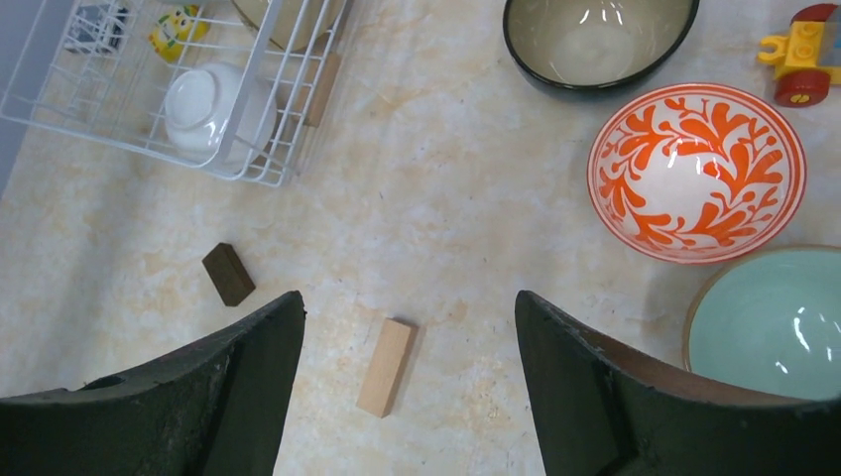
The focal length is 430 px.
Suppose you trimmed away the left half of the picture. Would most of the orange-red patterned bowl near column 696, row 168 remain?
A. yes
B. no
A
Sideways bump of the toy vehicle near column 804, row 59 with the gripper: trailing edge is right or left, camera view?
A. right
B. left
B
